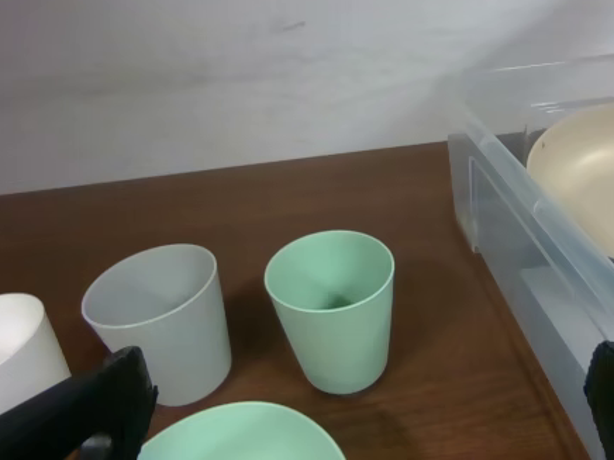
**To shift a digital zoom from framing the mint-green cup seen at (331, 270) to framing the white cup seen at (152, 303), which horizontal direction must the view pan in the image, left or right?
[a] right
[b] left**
[b] left

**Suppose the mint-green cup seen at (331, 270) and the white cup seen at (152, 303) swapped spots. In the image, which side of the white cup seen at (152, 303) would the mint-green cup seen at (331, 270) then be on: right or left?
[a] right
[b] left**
[b] left

